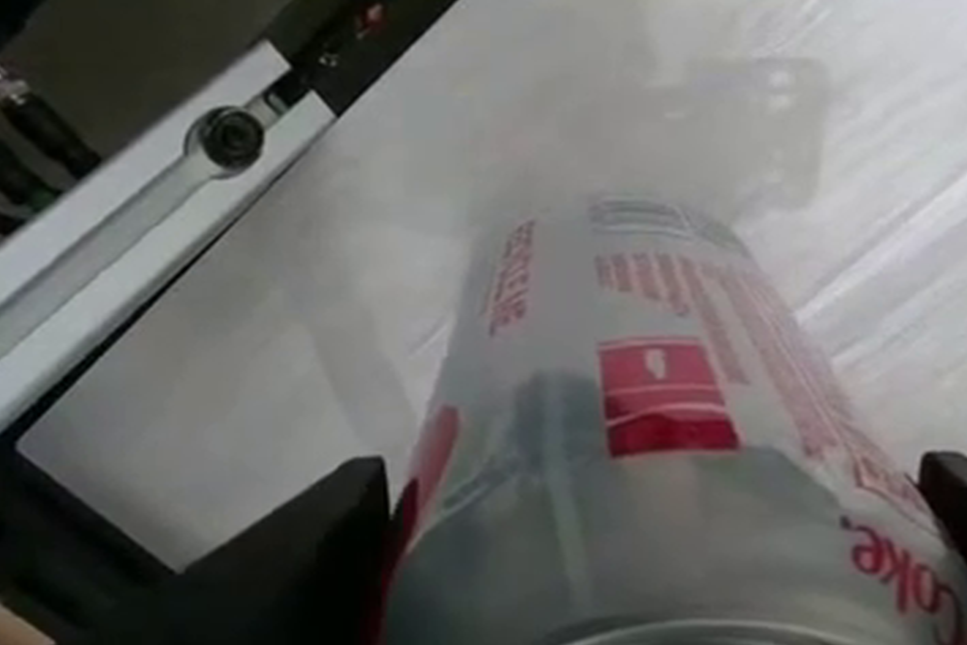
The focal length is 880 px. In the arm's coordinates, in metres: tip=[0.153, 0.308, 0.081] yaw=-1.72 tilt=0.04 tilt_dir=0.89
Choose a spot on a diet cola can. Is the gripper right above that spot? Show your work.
Diet cola can: at (690, 504)
Spot straight below the gripper: (655, 519)
Offset right in the image ≈ 0.001 m
Offset up in the image ≈ 0.017 m
Image right, in the arm's axes = (cos(yaw), sin(yaw)) = (cos(-1.72), sin(-1.72)) = (-0.149, -0.989)
Image up, in the arm's axes = (-sin(yaw), cos(yaw)) = (0.989, -0.149)
Move = offset right × image right + offset up × image up = 0.001 × (-0.149, -0.989) + 0.017 × (0.989, -0.149) = (0.017, -0.004) m
New position = tip + move = (0.153, 0.308) + (0.017, -0.004) = (0.170, 0.304) m
Distance to move = √(0.017² + (-0.004)²) = 0.017 m
Lined up (within 0.02 m)? 0.017 < 0.02, so yes
